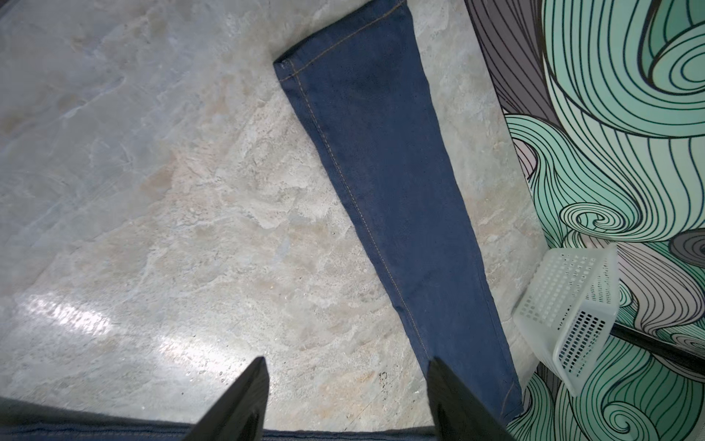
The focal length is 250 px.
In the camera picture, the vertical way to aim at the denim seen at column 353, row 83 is up.
